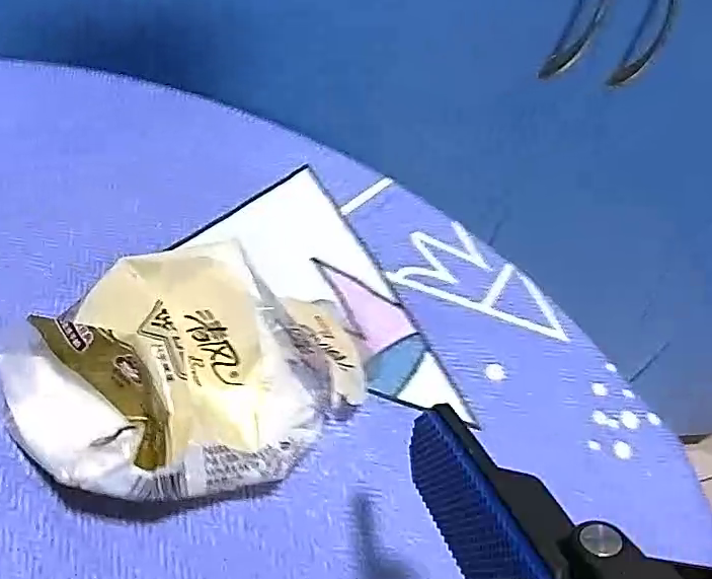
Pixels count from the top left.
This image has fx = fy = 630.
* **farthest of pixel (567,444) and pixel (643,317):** pixel (643,317)
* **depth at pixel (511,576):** 3 inches
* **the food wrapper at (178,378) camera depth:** 5 inches
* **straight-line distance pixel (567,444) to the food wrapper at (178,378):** 5 inches
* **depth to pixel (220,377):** 5 inches
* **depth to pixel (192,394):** 5 inches
